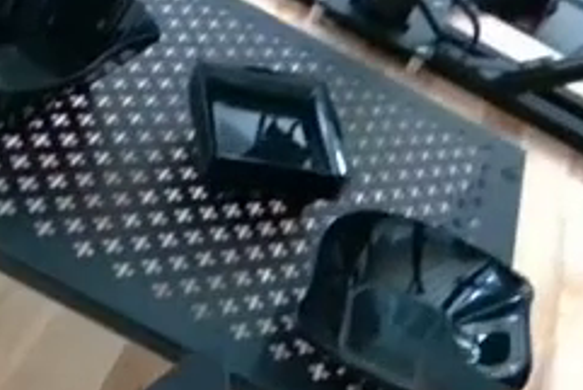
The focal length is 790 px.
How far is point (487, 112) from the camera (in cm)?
76.2
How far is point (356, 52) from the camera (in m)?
0.738
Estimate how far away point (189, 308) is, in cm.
28.6
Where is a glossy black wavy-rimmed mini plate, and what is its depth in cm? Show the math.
Pixel: (412, 291)
Endpoints: (314, 276), (528, 344)
Size in pixels = sqrt((528 - 314)**2 + (344 - 276)**2) = 225 px
True size ~ 8.5 cm
Depth = focal length * true size / size in pixels = 790 * 8.5 / 225 = 29.8 cm
